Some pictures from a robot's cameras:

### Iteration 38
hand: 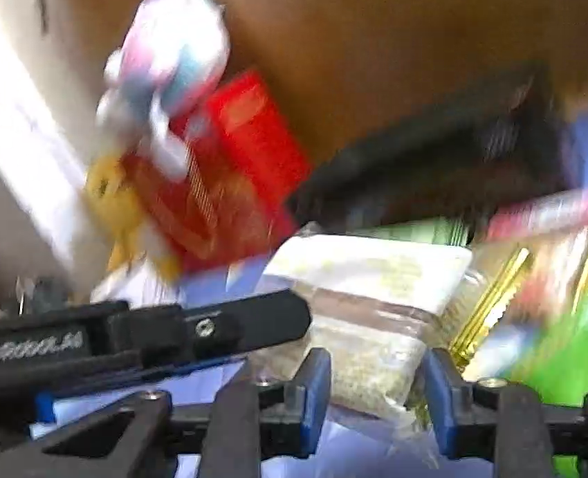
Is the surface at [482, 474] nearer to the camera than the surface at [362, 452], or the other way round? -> The surface at [482, 474].
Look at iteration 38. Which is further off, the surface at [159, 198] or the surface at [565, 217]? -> The surface at [159, 198].

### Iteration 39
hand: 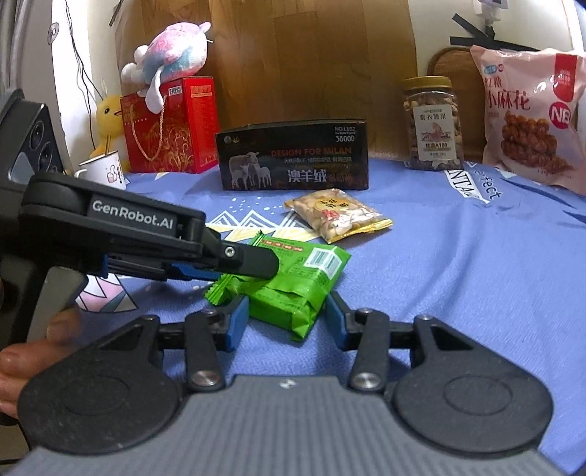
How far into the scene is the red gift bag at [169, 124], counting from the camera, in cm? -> ~46.9 cm.

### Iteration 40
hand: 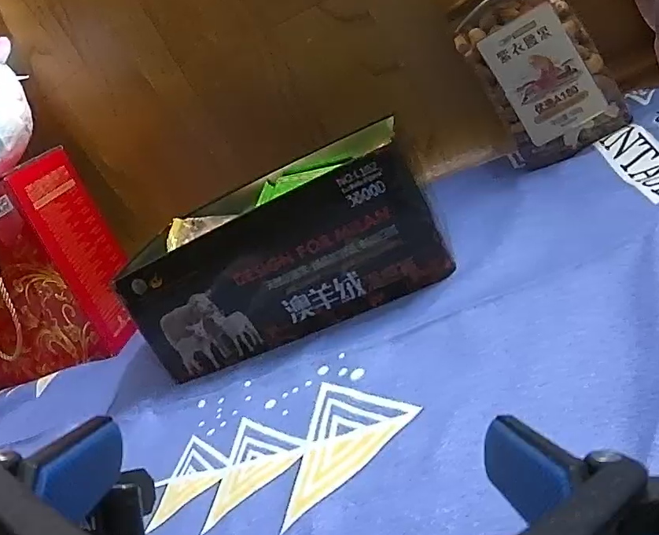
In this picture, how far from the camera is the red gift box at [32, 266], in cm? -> ~48.0 cm.
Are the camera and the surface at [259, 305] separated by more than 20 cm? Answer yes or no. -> Yes.
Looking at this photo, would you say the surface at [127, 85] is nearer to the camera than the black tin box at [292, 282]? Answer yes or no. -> No.
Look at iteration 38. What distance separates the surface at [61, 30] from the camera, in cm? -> ~74.9 cm.
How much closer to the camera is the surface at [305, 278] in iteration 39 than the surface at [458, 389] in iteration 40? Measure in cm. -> 9.4 cm.
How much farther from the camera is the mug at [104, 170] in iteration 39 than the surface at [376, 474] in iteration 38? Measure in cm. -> 21.1 cm.
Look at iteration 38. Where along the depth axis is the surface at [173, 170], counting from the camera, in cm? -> ~55.2 cm.
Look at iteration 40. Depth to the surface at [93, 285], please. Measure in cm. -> ~51.2 cm.
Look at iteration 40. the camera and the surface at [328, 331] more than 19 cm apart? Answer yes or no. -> Yes.
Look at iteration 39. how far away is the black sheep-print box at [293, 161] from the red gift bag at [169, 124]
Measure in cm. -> ~30.2 cm.
